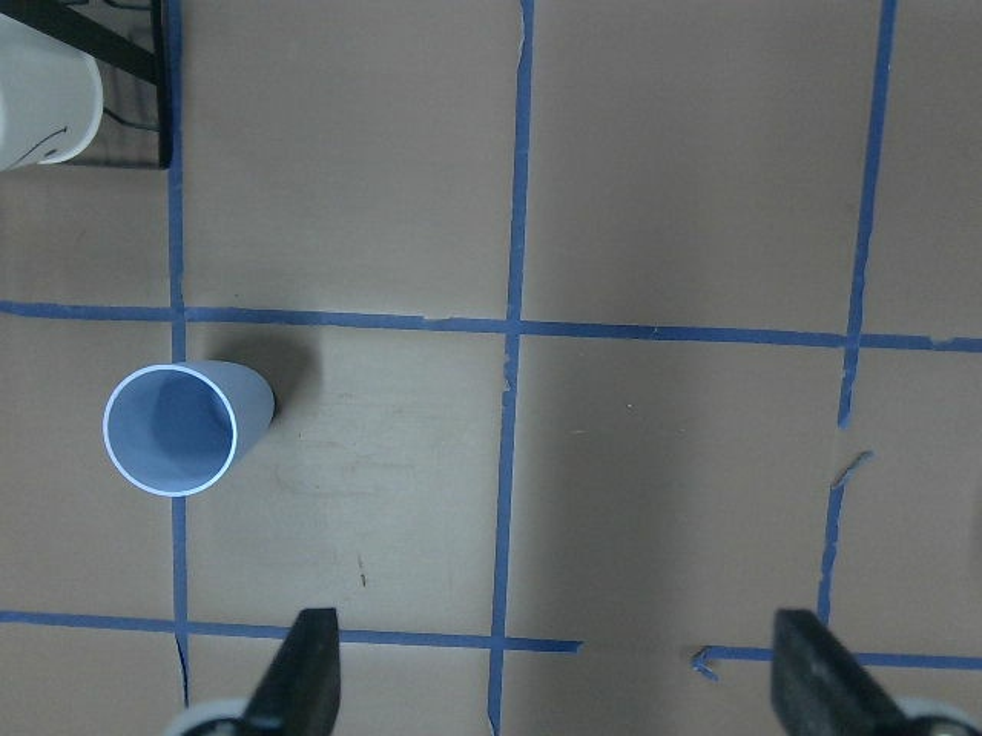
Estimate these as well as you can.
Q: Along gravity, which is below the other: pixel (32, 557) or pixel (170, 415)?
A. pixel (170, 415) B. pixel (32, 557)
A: B
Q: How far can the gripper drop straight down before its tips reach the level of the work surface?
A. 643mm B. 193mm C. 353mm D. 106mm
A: C
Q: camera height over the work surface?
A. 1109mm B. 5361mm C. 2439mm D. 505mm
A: D
